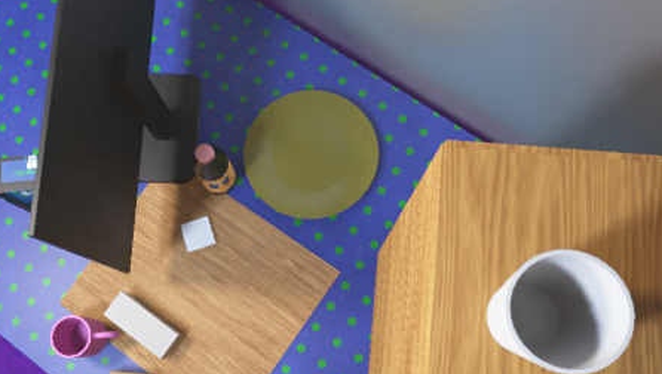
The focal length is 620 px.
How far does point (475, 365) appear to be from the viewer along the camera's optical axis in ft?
1.616

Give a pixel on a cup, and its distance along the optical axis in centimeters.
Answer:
[564,312], 49.0 centimeters

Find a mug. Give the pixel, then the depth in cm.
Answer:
(77,336), 108.3 cm

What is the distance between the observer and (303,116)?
119.5 cm

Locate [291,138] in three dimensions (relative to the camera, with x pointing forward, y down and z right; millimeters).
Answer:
(1186, -91, -76)

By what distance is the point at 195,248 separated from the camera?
3.684ft

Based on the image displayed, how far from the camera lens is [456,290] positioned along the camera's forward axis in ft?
1.664

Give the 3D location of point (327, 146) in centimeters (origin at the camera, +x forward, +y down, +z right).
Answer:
(118.3, -7.6, -0.9)

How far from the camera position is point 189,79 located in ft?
3.954

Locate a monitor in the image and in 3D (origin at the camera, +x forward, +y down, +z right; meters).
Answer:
(107, 83), at (0.907, -0.154, -0.332)

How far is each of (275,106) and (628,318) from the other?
0.861 m

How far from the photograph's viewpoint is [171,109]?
1189mm

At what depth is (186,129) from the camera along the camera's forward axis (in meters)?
1.179

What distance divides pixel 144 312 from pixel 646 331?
805mm

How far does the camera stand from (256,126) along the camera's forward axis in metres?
1.177

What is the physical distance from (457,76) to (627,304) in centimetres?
73.8
